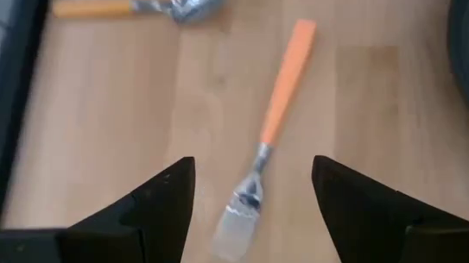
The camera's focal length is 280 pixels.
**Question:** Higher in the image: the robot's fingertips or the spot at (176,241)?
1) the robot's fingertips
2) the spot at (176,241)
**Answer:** 1

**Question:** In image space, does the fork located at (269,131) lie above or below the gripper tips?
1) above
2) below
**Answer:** 1

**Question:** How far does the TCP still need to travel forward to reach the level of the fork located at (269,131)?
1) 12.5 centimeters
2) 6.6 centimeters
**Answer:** 1

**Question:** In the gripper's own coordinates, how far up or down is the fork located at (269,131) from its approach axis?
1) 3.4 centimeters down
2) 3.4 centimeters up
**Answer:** 1

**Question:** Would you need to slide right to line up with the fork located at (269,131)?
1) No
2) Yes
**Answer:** 2

